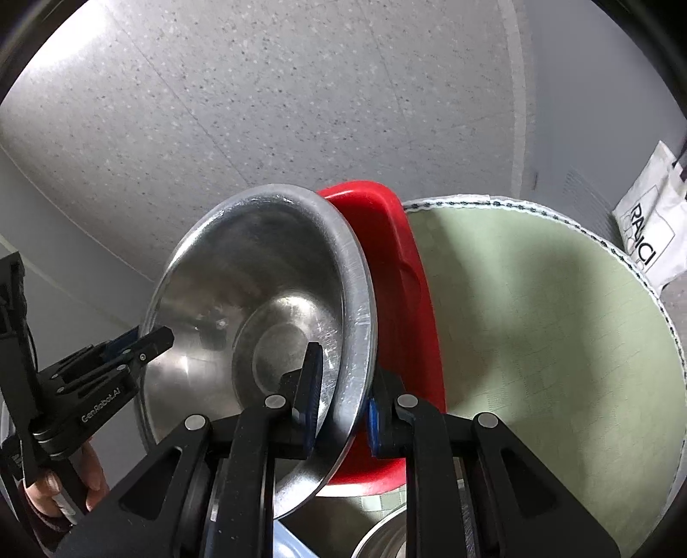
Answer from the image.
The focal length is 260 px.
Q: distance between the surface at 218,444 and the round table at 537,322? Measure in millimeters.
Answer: Roughly 228 mm.
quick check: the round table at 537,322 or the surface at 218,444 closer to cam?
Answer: The surface at 218,444.
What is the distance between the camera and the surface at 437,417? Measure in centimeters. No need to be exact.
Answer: Roughly 7 cm.
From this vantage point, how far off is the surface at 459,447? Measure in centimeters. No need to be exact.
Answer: Roughly 6 cm.
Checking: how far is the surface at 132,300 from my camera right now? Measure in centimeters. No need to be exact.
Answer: Roughly 94 cm.
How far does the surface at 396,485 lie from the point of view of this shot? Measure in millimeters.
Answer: Roughly 106 mm.
